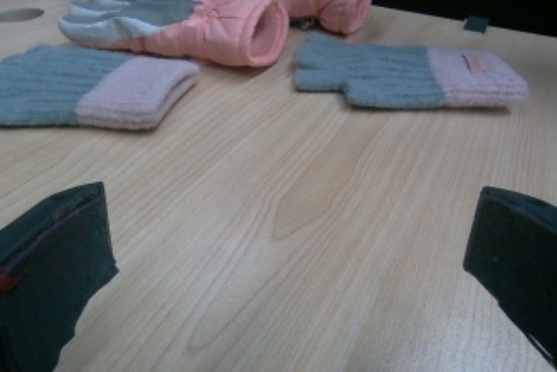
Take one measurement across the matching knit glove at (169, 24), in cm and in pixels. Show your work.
Physical size ≈ 18.6 cm
Edge pixels: (59, 24), (286, 24)
Size in the image = 286 - 59 = 227 px
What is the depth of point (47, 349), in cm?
6.6
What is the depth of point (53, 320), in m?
0.068
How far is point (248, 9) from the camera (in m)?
0.258
